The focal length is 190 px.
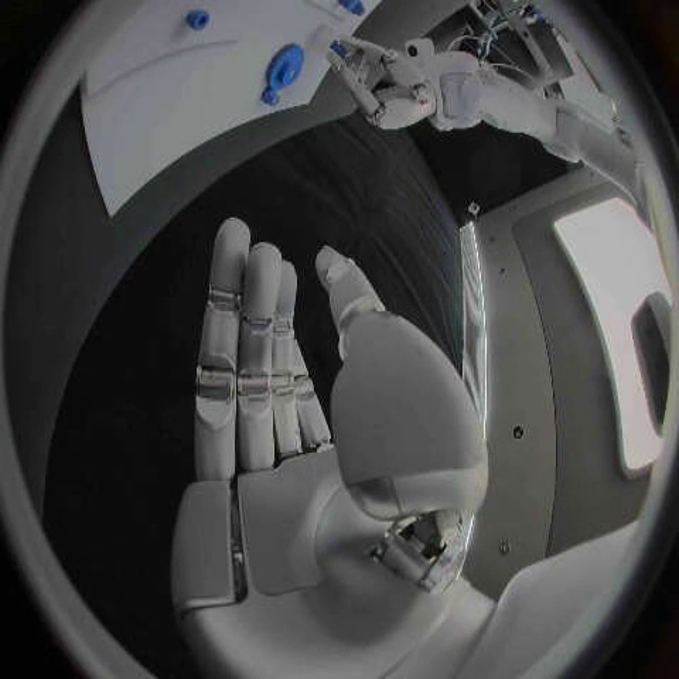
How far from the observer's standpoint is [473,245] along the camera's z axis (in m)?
2.355

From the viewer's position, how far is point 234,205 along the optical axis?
279 mm

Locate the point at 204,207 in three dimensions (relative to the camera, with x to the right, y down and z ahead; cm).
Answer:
(-20.8, -17.0, 23.8)

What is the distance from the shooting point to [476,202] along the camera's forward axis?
2.258 m

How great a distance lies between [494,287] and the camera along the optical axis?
1815mm

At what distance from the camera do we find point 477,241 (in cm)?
229.7

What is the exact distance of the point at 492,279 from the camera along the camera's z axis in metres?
1.868

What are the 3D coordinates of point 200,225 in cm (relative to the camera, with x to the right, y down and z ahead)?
(-20.8, -14.1, 23.5)

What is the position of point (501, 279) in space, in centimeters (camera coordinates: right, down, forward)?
(205.5, -58.1, 175.4)

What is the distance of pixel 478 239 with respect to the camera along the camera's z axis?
2.280 m

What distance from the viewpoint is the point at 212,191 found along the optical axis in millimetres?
247

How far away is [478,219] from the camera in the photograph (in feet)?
7.866
